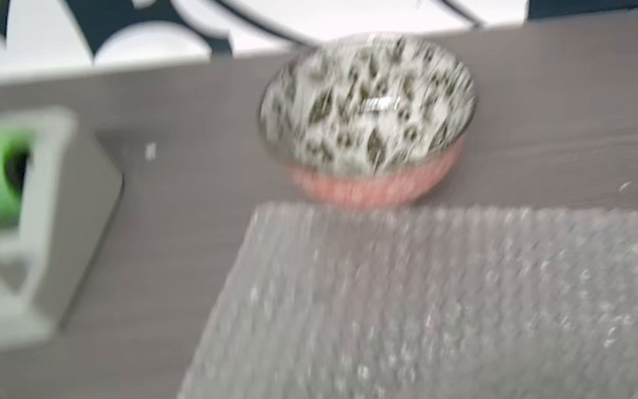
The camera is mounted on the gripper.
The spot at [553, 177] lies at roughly 0.298 m from the camera.
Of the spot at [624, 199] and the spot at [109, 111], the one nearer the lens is the spot at [624, 199].
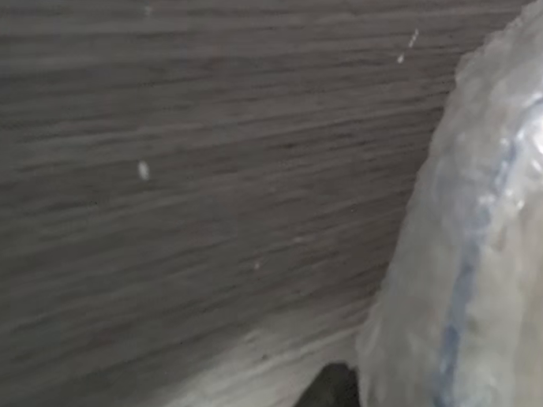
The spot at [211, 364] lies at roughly 0.120 m from the camera.
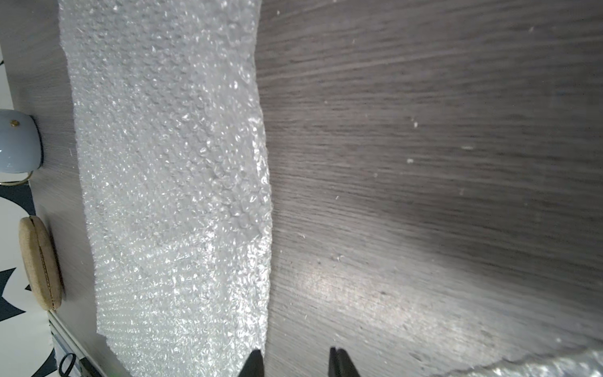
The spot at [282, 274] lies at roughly 0.172 m from the camera.
